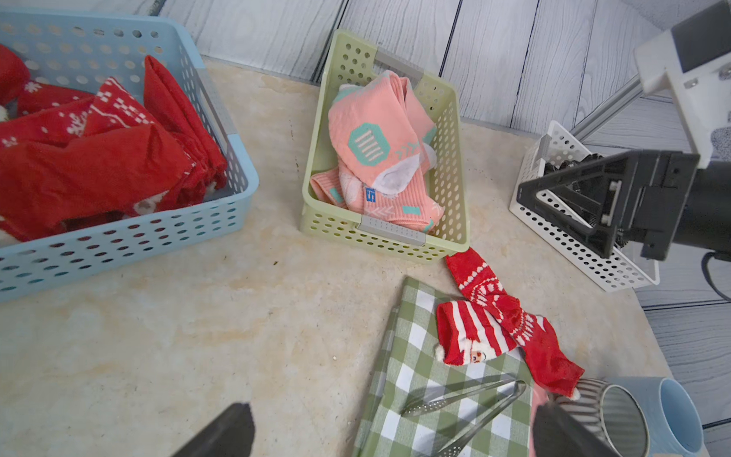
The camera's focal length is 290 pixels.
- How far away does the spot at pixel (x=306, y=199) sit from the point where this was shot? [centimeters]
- Estimated at 29.3 centimeters.
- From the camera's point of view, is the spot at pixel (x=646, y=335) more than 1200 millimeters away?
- No.
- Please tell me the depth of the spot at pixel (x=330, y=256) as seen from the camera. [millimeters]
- About 368 millimeters.
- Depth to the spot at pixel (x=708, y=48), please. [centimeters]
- About 16.3 centimeters from the camera.
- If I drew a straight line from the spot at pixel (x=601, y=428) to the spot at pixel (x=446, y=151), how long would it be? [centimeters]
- ~39.8 centimeters
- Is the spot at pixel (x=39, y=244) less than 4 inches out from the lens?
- No.
